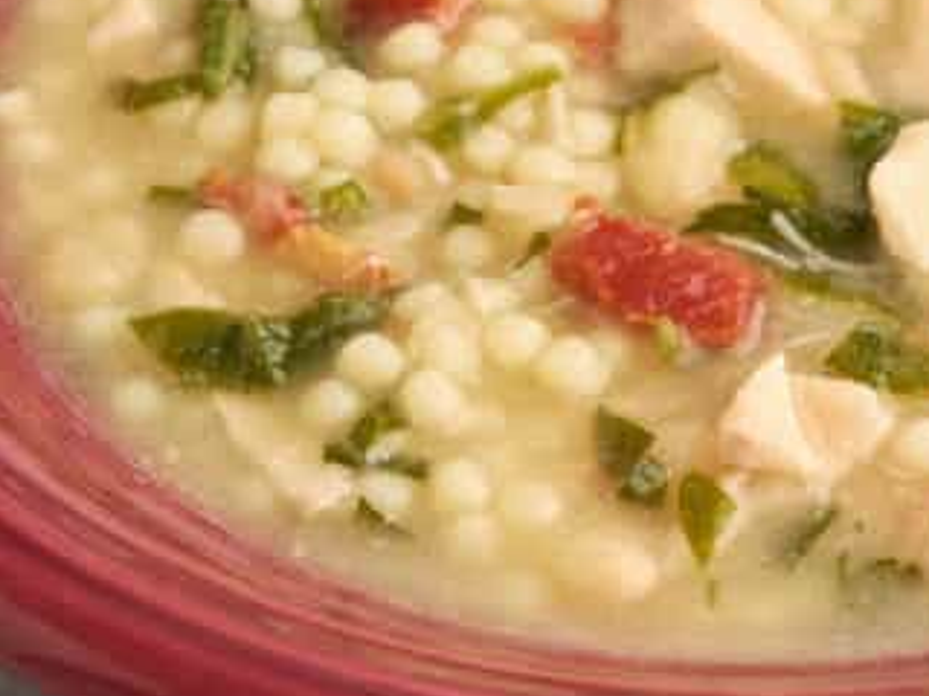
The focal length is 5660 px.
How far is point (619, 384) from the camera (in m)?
0.565
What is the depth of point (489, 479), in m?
0.555
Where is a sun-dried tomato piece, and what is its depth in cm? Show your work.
Location: (660, 279)
Endpoints: (553, 245), (759, 311)
Size in the image = sqrt((759 - 553)**2 + (311 - 245)**2) = 216 px
True size ~ 2.2 cm
Depth = focal length * true size / size in the image = 5660 * 2.2 / 216 = 57.6 cm
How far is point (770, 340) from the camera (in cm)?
56.9
